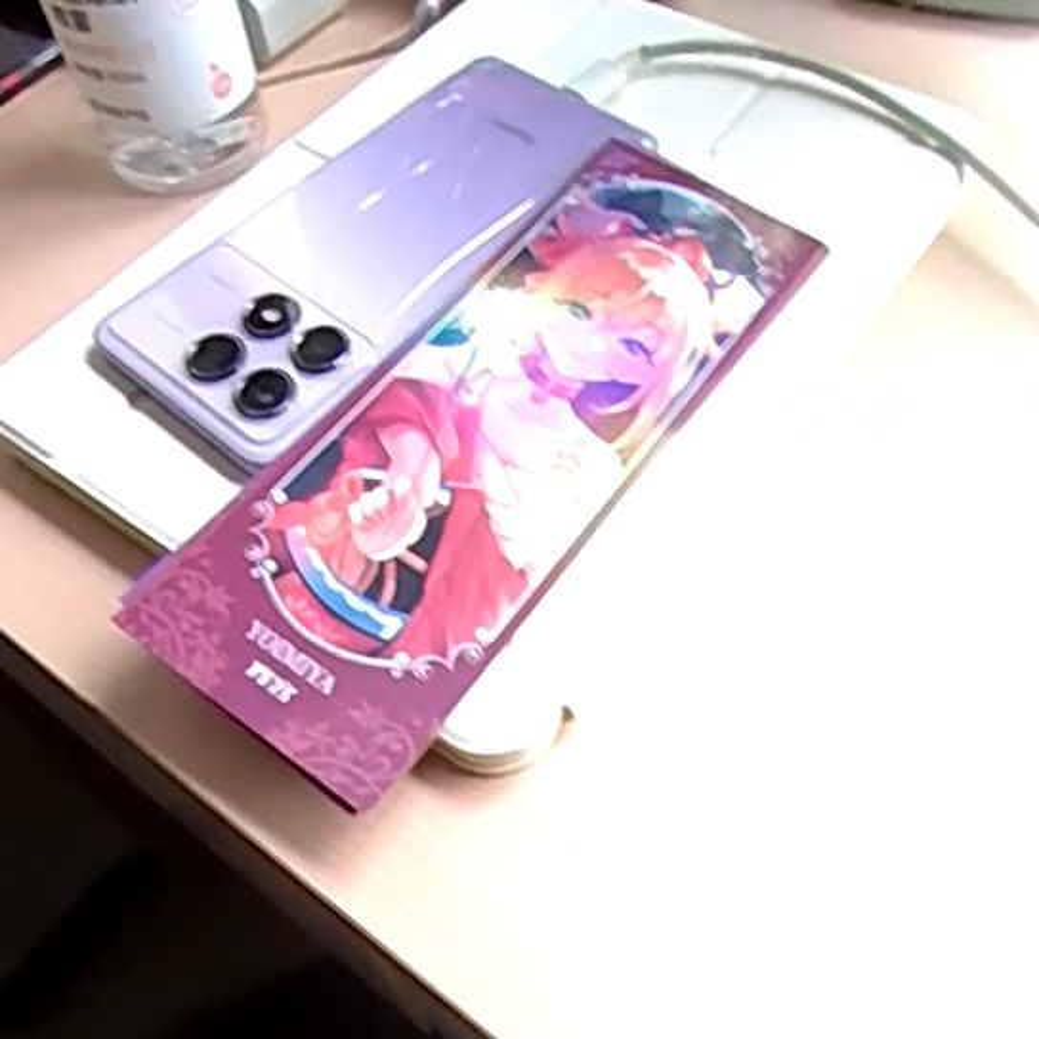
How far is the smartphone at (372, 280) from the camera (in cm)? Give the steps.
Opposite edges: (165, 408), (556, 86)
Physical size across the view ≈ 14.1 cm
Apparent size = √((556 − 165)² + (408 − 86)²) = 507 px
Focal length ≈ 1090 px
Depth = focal length × physical size ÷ apparent size = 1090 × 14.1 ÷ 507 = 30.3 cm
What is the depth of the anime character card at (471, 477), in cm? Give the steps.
Opposite edges: (683, 170), (236, 721)
Physical size across the view ≈ 17.4 cm
Apparent size = √((683 − 236)² + (721 − 170)²) = 710 px
Depth = focal length × physical size ÷ apparent size = 1090 × 17.4 ÷ 710 = 26.7 cm
